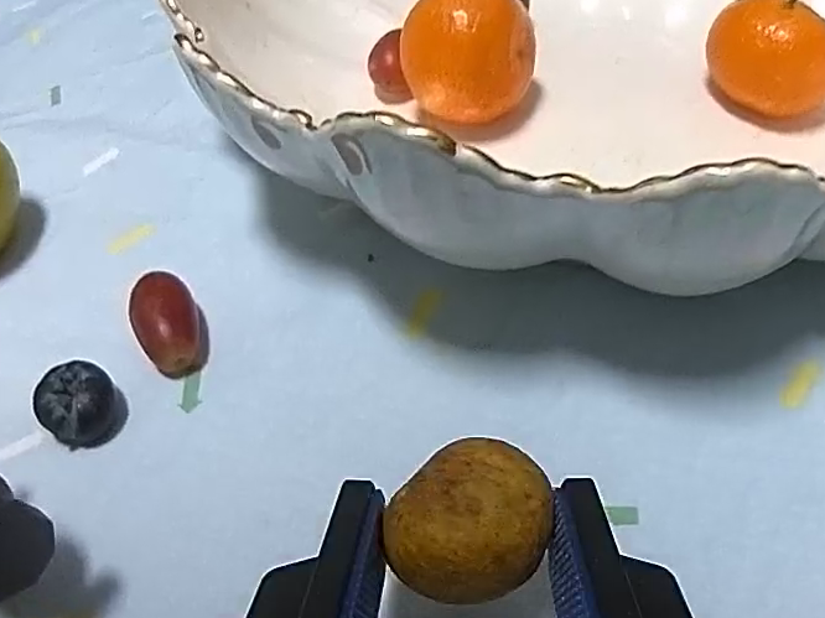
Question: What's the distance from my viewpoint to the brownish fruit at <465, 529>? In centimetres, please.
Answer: 10.5 cm

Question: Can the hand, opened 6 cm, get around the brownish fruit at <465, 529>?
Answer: Yes

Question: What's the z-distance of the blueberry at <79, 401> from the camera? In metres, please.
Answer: 0.163 m

